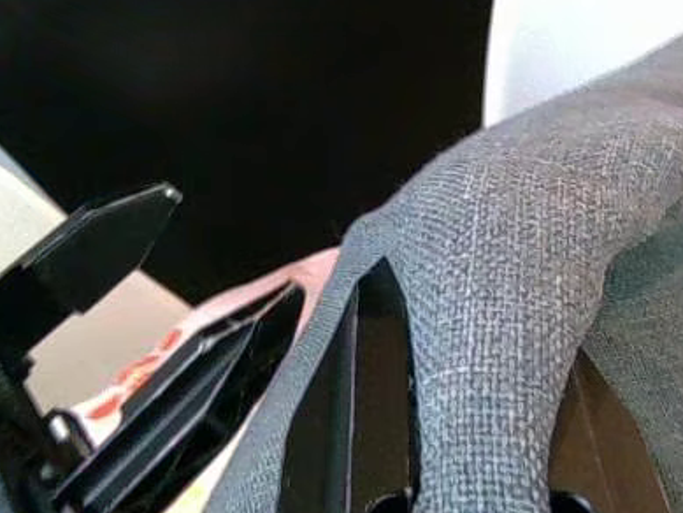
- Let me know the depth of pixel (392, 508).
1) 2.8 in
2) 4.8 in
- 1
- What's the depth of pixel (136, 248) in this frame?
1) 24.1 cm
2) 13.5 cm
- 1
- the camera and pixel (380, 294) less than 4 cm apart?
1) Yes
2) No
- 2
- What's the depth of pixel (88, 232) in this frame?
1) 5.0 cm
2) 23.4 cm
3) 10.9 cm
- 2
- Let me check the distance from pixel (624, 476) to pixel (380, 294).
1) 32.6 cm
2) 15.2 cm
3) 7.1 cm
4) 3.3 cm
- 4
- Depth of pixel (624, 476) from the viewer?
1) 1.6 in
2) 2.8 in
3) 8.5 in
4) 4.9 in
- 2
